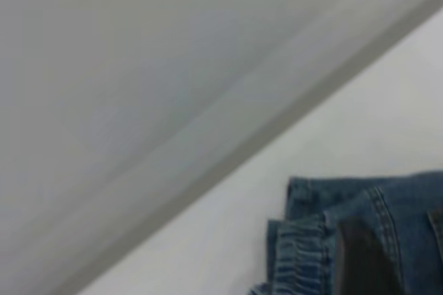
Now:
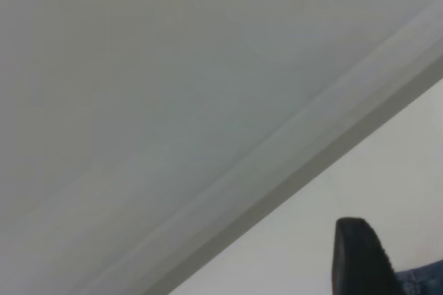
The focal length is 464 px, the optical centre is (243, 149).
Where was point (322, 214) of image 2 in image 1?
[263, 186]
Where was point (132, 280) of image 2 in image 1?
[46, 259]
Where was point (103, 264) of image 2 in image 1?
[11, 241]
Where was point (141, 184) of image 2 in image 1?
[54, 149]
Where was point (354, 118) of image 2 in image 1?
[301, 83]
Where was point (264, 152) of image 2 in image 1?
[202, 117]
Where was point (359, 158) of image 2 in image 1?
[305, 126]
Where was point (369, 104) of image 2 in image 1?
[317, 68]
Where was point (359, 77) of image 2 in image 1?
[308, 37]
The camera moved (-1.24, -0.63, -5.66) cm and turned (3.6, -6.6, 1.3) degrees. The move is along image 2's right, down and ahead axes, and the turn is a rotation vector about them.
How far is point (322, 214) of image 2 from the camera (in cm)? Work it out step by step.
Match in image 1: (263, 186)
Lens distortion: small
Corrected for the turn = (263, 186) rotated by (-3.6, 6.6, -1.3) degrees = (319, 215)
Parallax in x = 319 − 322 = -3 px, too small to triangulate
Depth ≈ 53.9 cm
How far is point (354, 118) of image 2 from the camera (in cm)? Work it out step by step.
Match in image 1: (301, 83)
Lens distortion: small
Corrected for the turn = (301, 83) rotated by (-3.6, 6.6, -1.3) degrees = (355, 110)
Parallax in y = 110 − 118 = -8 px, too small to triangulate
Depth ≈ 61.3 cm
